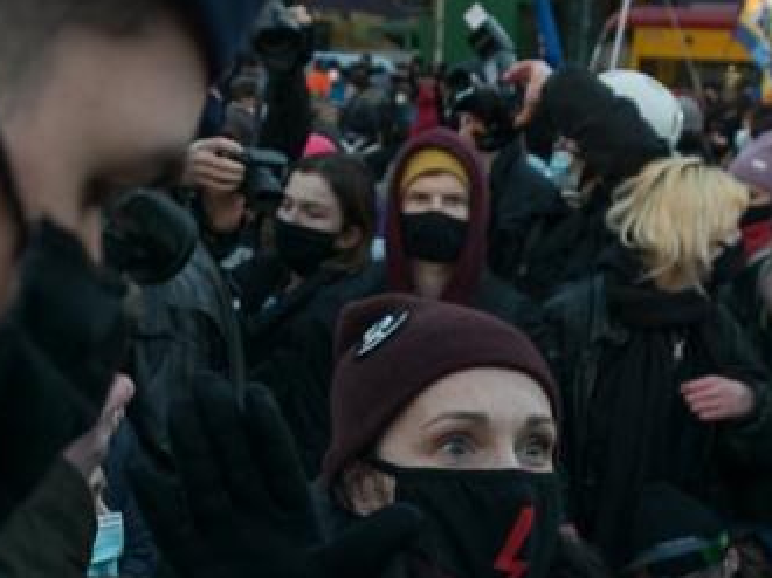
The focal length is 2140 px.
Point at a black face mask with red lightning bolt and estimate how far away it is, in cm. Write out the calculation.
Position in the image: (487, 525)
Opposite edges: (373, 462), (555, 565)
Size in pixels = sqrt((555 - 373)**2 + (565 - 462)**2) = 209 px
Physical size ~ 14.5 cm
Distance = focal length * physical size / size in pixels = 2140 * 14.5 / 209 = 148.5 cm
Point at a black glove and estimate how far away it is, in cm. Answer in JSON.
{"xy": [263, 551], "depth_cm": 115.3}
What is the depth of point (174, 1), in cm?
78.2
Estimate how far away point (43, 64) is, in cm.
75.6
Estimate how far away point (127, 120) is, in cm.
78.3
